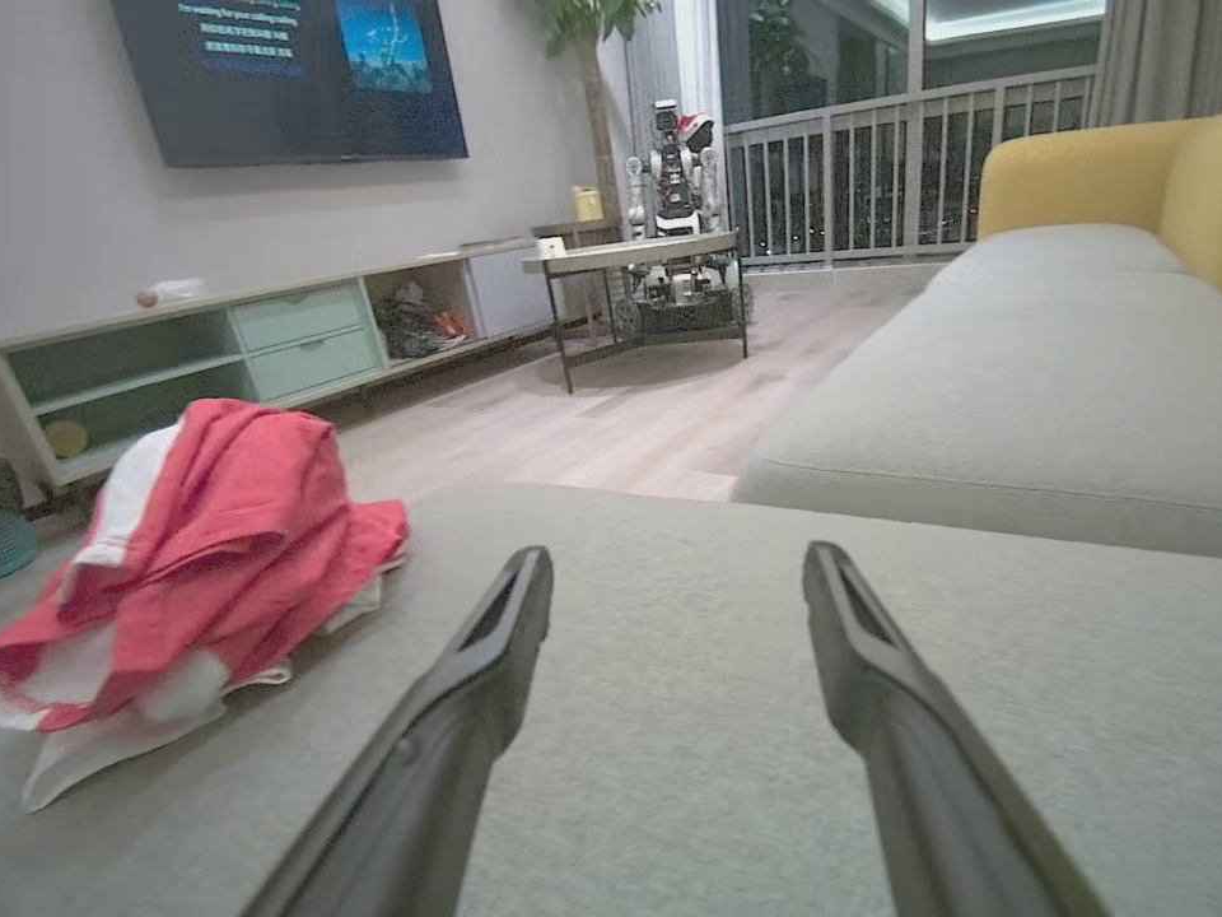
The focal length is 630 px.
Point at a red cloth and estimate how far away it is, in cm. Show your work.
Position in the image: (251, 545)
Endpoints: (110, 519), (273, 664)
Size in pixels = sqrt((273 - 110)^2 + (664 - 519)^2) = 218 px
Physical size ≈ 9.9 cm
Depth = focal length * physical size / size in pixels = 630 * 9.9 / 218 = 28.6 cm
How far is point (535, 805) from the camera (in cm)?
22.5
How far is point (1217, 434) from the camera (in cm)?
49.3
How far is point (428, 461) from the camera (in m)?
1.696
